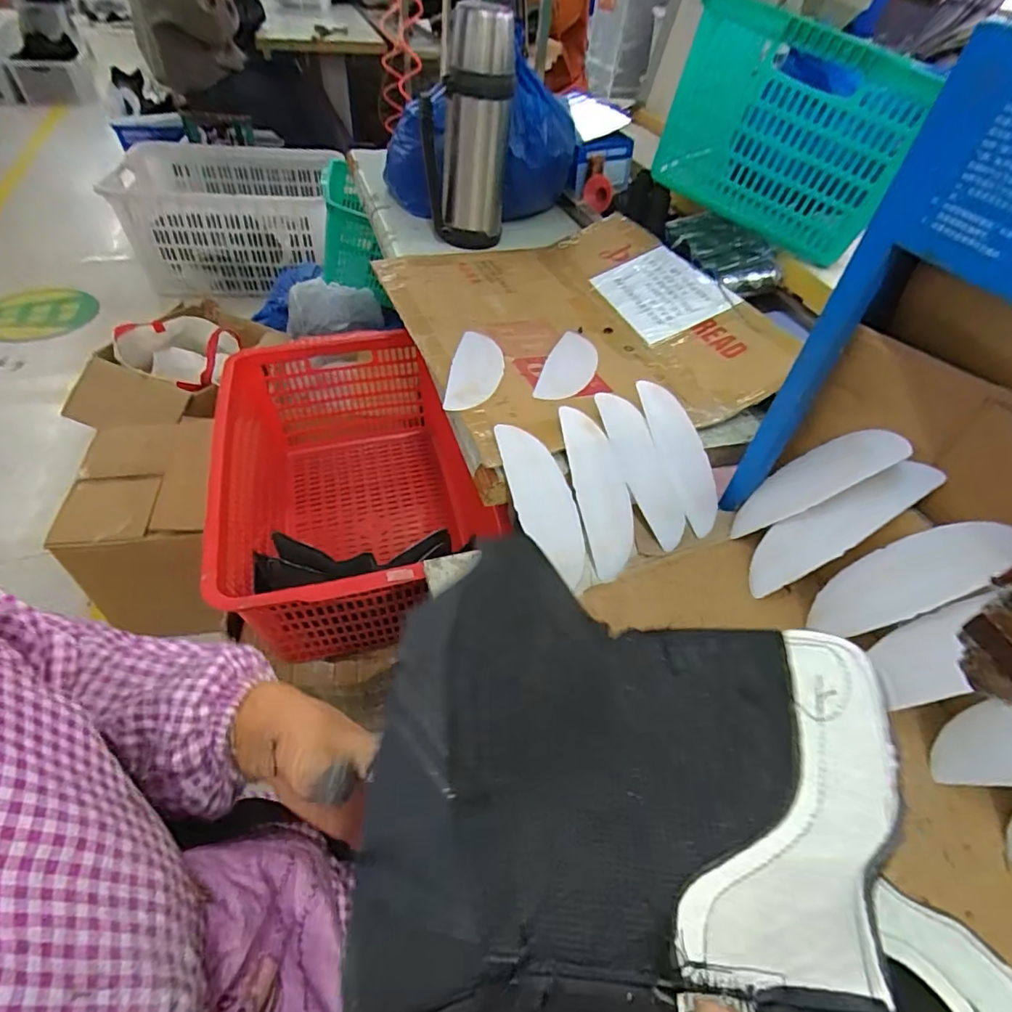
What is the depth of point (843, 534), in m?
0.541
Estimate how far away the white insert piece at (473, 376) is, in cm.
70.8
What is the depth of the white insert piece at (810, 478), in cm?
57.3
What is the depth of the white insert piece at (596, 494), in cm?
61.6
